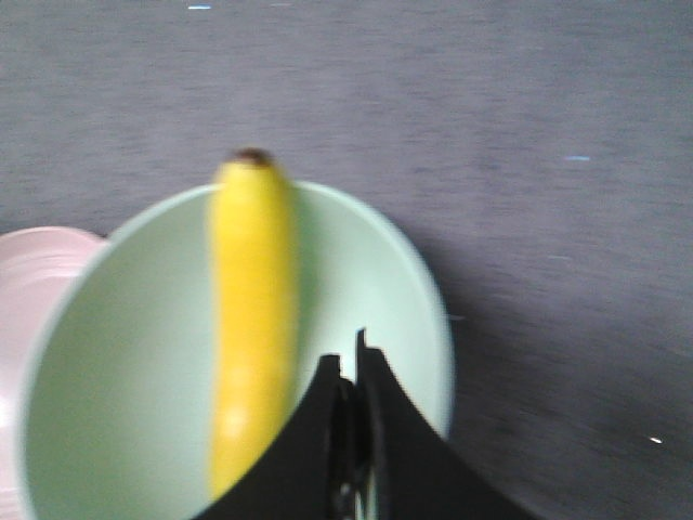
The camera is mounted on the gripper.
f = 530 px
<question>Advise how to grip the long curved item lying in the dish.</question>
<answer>Gently, around its middle</answer>
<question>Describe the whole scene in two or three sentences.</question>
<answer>A yellow, banana-shaped object lies in a pale green bowl on a dark grey surface. Part of another dish shows at the left edge. Dark gripper fingers reach in from the bottom of the photo.</answer>
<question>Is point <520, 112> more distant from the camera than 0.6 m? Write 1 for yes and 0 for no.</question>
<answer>0</answer>
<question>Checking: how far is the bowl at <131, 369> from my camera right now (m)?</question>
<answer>approx. 0.304 m</answer>
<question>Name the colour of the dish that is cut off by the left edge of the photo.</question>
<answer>Pale pink</answer>
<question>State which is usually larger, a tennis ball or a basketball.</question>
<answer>A basketball</answer>
